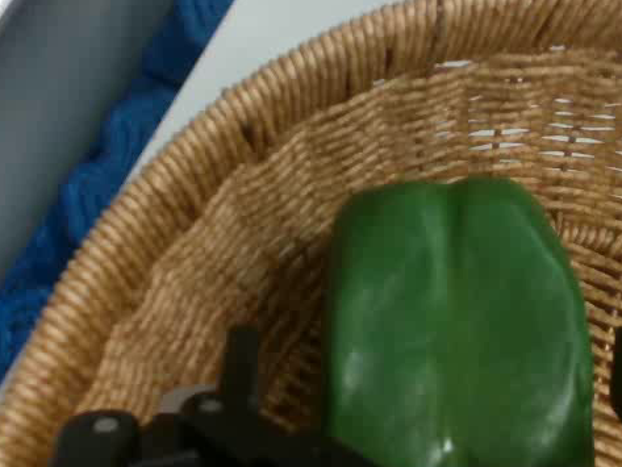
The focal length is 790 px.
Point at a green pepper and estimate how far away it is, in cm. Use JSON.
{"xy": [458, 324], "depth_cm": 17.6}
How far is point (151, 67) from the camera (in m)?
0.562
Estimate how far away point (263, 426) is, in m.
0.123
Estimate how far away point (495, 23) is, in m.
0.199
